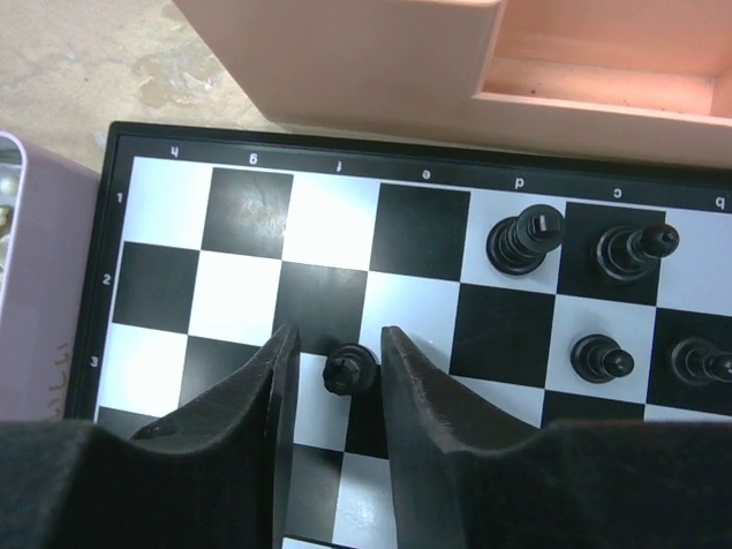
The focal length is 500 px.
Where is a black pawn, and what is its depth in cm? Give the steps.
Position in the image: (602, 362)
Endpoints: (593, 335), (609, 381)
Apparent size = sqrt((609 - 593)^2 + (381 - 335)^2) = 49 px
Actual size ≈ 1.5 cm
Distance from the camera = focal length * actual size / apparent size = 500 * 1.5 / 49 = 15.3 cm
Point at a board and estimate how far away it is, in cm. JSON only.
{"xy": [265, 231], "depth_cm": 18.1}
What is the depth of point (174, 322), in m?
0.185
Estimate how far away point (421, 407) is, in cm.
8.4
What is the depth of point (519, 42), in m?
0.165
